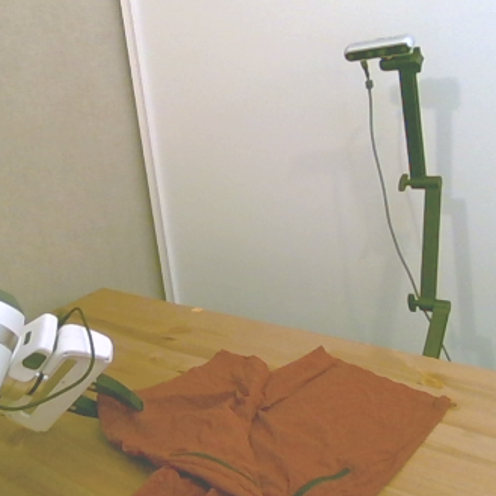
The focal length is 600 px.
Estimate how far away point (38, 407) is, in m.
0.845
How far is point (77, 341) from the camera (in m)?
0.779
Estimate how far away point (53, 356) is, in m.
0.771
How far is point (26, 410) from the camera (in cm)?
85.1
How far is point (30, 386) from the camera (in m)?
0.797
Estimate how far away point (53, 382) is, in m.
0.817
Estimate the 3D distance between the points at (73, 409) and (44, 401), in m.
0.047
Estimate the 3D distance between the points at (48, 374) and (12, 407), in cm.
9.0
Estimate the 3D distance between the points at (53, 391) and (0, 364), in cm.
16.2
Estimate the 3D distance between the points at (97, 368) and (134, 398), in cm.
10.2
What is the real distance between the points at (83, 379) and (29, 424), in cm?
13.0
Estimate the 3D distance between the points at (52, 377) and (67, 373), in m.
0.025
